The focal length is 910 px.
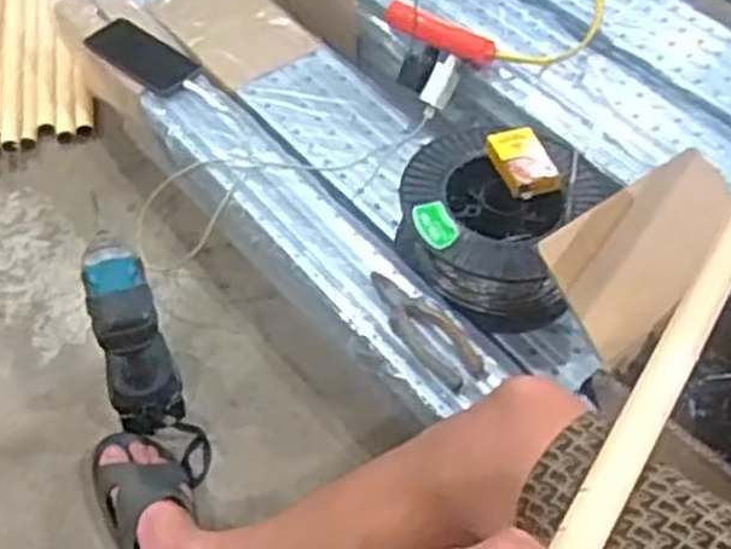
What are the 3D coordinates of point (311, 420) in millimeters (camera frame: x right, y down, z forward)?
(-64, 172, 1076)

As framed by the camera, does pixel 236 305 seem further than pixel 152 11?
No

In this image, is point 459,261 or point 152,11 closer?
point 459,261

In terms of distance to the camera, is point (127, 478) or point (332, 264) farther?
point (332, 264)

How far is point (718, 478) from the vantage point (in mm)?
681

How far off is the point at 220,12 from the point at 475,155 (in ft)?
1.62

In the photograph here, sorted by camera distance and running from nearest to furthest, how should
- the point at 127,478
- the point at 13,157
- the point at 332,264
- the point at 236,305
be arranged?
the point at 127,478 < the point at 332,264 < the point at 236,305 < the point at 13,157

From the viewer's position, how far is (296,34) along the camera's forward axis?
1.35 meters

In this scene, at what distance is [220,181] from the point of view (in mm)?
1114

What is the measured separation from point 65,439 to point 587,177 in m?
0.68

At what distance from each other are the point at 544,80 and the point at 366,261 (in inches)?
15.28

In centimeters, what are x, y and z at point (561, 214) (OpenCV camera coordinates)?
(23.2, -7.1, 108.3)

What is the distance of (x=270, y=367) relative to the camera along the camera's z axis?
1106 millimetres

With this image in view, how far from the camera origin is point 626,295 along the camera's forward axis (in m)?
0.90

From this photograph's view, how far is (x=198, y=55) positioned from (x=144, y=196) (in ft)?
0.71

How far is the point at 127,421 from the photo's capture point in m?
1.02

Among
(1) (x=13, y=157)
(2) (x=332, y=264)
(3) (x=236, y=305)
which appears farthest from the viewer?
(1) (x=13, y=157)

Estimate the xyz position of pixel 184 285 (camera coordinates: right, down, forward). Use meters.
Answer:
(-0.233, 0.015, 1.172)

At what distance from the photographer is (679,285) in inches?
36.07

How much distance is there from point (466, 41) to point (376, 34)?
0.20m

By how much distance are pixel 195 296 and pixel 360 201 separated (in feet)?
0.81

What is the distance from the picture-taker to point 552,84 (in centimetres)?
121.6

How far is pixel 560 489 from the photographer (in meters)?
0.57
